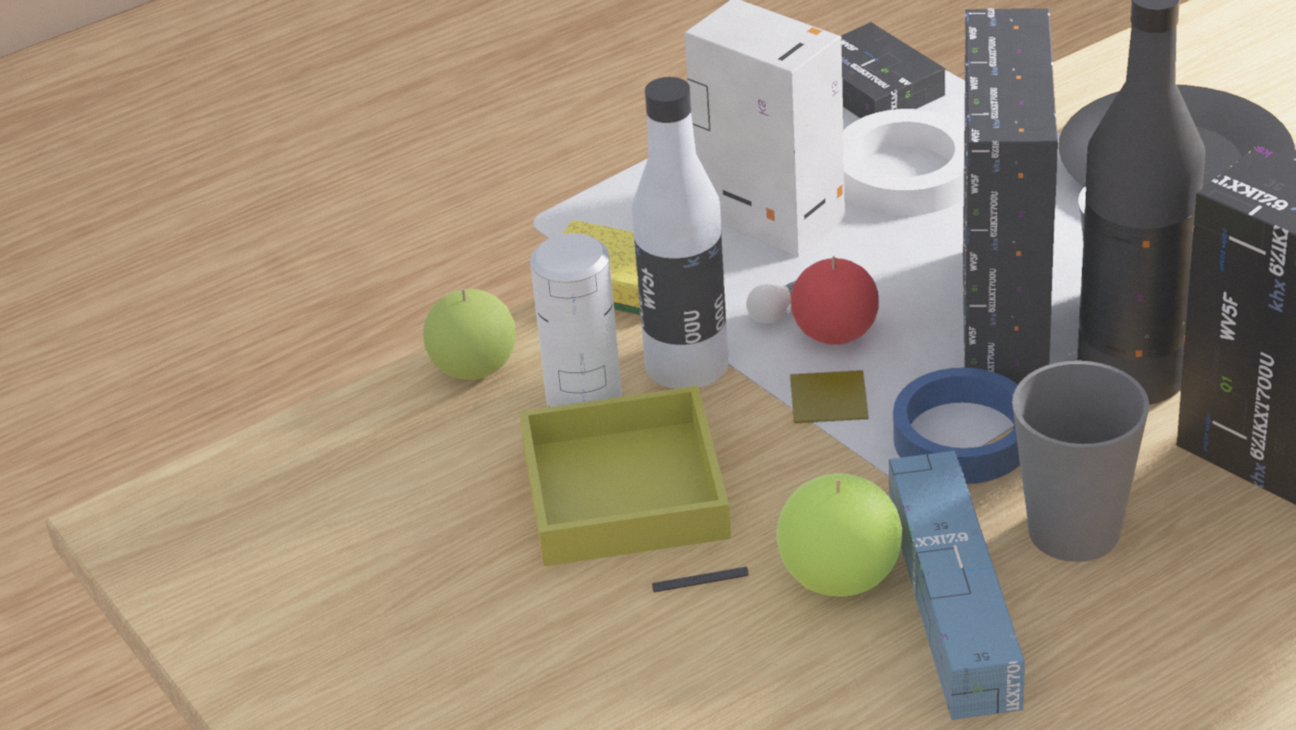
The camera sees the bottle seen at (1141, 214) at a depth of 1.7 m.
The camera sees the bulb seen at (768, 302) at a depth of 1.9 m.
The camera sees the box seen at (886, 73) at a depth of 2.1 m.
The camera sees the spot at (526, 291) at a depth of 3.5 m.
